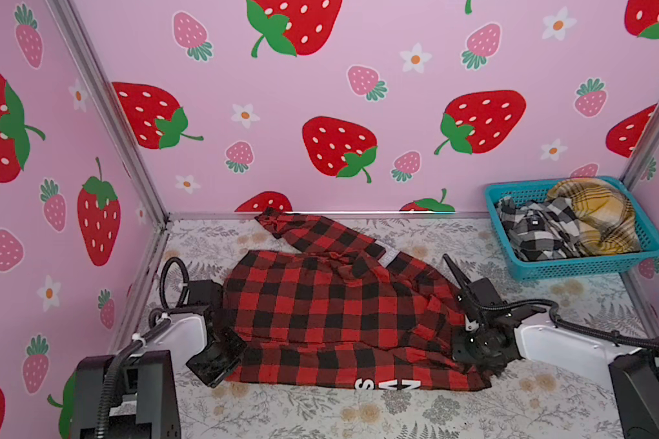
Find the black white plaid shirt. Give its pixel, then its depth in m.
(550, 229), 1.076 m
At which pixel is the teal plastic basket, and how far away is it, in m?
(652, 246), 1.054 m
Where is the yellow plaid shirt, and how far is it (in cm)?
(607, 220), 108.9 cm
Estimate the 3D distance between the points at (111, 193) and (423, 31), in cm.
75.4
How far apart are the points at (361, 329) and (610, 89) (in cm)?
74.0
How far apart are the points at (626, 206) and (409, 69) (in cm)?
60.8
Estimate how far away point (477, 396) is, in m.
0.922
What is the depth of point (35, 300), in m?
0.810
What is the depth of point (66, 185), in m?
0.850
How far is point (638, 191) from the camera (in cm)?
115.2
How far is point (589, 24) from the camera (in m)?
0.903
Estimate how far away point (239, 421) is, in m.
0.894
